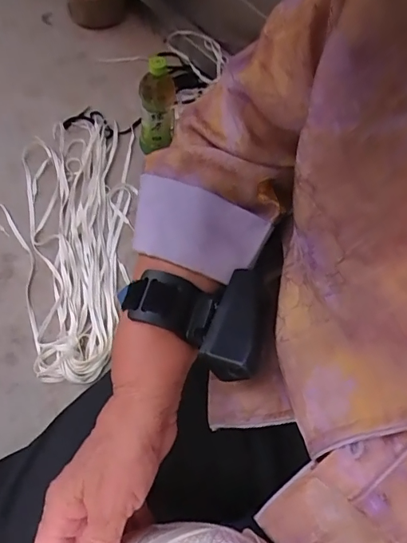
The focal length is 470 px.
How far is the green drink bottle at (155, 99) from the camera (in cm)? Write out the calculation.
Edge pixels: (156, 55), (158, 149)
Real size ≈ 18.7 cm
Apparent size = √((158 − 156)² + (149 − 55)²) = 94 px
Depth = focal length × real size ÷ apparent size = 470 × 18.7 ÷ 94 = 93.5 cm
